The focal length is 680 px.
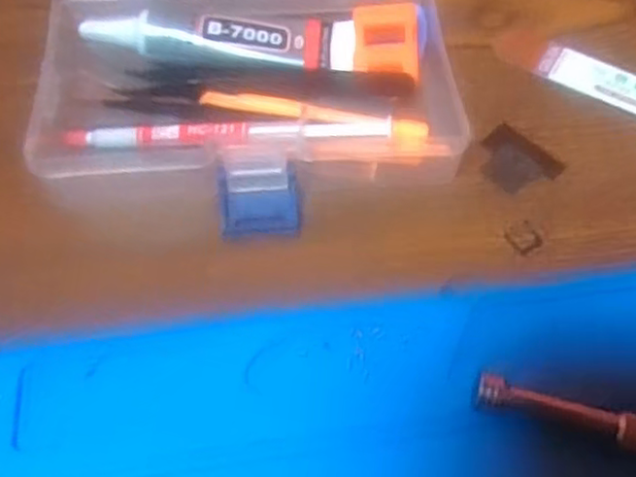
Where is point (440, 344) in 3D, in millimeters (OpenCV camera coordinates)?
(38, 33, 210)

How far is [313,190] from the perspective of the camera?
9.47 inches

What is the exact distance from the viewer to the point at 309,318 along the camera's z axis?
0.216 meters

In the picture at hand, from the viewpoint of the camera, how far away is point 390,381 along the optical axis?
0.670 ft

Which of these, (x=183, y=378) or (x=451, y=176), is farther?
(x=451, y=176)

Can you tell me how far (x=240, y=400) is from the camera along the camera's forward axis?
0.202m

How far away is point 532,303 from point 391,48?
11.0cm

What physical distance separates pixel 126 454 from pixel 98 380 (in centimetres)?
2.4

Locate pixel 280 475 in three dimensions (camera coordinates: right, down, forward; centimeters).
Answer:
(-1.1, 6.6, 19.2)

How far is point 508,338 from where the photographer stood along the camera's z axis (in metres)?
0.212

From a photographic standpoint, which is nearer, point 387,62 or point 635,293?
point 635,293

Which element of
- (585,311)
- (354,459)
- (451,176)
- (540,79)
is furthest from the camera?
(540,79)

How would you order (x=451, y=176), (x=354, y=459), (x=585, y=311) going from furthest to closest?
(x=451, y=176) > (x=585, y=311) > (x=354, y=459)

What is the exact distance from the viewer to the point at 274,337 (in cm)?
21.3

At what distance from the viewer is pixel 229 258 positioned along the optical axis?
0.227 meters

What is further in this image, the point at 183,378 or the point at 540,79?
the point at 540,79

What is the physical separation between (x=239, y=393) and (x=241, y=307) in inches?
1.13

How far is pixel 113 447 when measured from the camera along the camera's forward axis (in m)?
0.196

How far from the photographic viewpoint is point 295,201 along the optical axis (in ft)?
0.770

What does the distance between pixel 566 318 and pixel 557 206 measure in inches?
1.76

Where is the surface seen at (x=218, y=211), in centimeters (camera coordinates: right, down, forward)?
(-3.3, -0.9, 23.0)

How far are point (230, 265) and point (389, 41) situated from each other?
0.107m

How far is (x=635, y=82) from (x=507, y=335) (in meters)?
0.130
